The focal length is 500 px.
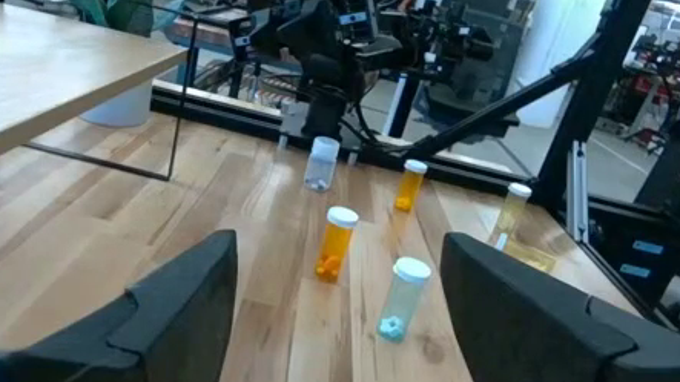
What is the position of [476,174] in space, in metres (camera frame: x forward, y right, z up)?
(0.802, 0.214, 0.028)

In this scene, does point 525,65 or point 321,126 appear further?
point 525,65

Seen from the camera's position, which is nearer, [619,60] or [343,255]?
[343,255]

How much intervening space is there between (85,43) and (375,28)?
1.085ft

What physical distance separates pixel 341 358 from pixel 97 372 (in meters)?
0.334

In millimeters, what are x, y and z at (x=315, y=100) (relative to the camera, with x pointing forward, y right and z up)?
(743, -38, 137)

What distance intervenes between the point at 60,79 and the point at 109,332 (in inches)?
11.52

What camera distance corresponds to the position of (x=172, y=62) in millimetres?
446

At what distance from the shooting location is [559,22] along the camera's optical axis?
12.110ft

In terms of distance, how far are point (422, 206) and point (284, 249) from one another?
0.254 meters

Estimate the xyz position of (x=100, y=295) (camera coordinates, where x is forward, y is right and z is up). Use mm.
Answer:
(350, -173, -75)

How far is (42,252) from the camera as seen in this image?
372 millimetres

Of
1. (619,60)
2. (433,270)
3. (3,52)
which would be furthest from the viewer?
(619,60)

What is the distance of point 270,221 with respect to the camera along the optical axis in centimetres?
52.1

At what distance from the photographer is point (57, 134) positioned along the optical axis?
1.886 feet

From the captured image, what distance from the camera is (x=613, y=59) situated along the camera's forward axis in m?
0.708

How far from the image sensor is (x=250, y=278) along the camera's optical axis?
0.420 m

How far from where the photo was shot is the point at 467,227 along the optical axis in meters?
0.641

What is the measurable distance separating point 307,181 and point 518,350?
0.557m

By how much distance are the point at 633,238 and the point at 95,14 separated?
84.5 cm

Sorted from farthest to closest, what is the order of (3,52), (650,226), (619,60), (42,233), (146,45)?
(650,226) → (619,60) → (146,45) → (42,233) → (3,52)

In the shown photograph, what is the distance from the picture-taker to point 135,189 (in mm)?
505

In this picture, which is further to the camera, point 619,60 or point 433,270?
point 619,60
